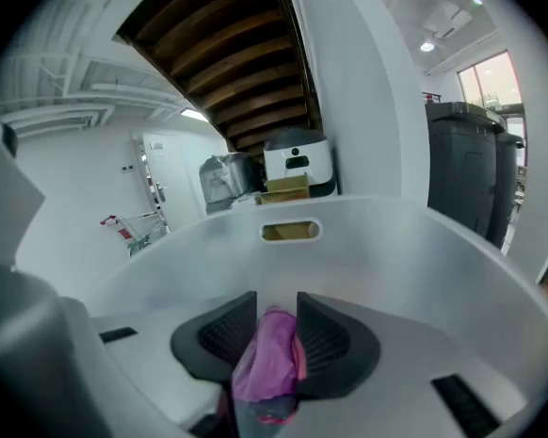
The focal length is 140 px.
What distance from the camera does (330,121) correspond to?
1148 mm

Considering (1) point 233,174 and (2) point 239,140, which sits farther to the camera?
(2) point 239,140

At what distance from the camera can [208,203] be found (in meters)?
1.388

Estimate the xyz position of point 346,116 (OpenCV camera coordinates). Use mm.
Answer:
(383, -552, 613)

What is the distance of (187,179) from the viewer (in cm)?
266.4

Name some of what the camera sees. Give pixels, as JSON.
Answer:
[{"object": "pink towel", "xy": [268, 355]}, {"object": "basket", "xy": [384, 259]}]

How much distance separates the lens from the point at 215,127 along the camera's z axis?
1.655 metres

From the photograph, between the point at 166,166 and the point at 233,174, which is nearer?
the point at 233,174

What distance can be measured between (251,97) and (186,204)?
2.209 meters

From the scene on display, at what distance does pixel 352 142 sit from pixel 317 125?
1.468 meters

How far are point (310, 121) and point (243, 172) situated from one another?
1198 millimetres

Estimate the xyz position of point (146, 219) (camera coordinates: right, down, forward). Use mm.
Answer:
(-1958, 2, 1773)

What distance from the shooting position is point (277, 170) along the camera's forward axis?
3.377 ft

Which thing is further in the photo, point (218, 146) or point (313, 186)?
point (218, 146)

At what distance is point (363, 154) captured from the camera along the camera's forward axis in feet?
1.687

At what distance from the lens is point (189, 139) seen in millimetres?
2713

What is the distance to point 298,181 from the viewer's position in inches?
36.75

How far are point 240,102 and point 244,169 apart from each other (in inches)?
37.94
